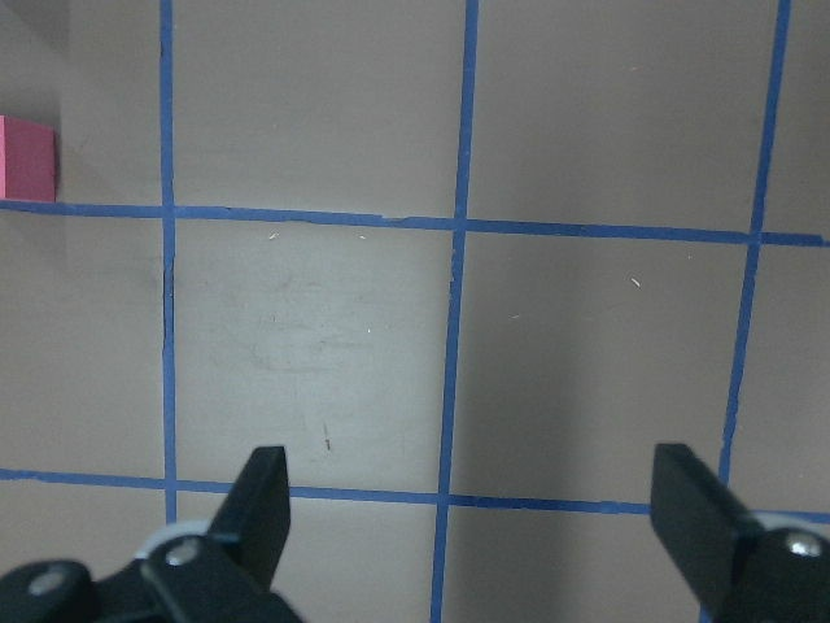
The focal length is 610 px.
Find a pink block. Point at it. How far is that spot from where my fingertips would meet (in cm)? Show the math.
Where the fingertips would meet: at (469, 456), depth ~ 15.9 cm
Pink block: at (27, 143), depth ~ 46.2 cm
Ahead = object depth - fingertip depth = 46.2 - 15.9 = 30.3 cm
Right of the fingertips ~ -31.6 cm
Down from the fingertips ~ -16.6 cm
Total distance = sqrt(ahead**2 + right**2 + down**2) = sqrt(30.3**2 + (-31.6)**2 + (-16.6)**2) = 46.8 cm
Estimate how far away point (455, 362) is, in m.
0.514
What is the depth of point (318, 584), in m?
0.545
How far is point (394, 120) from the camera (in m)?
0.486
